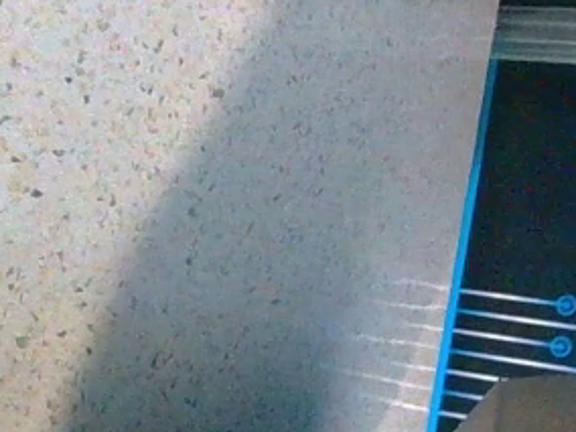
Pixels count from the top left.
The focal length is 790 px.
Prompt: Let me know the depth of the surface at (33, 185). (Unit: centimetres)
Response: 21.9

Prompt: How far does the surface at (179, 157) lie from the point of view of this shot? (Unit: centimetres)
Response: 27.7

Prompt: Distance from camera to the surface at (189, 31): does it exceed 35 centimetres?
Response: No.

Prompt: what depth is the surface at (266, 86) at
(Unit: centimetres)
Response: 32.5

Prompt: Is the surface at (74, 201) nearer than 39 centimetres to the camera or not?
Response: Yes.

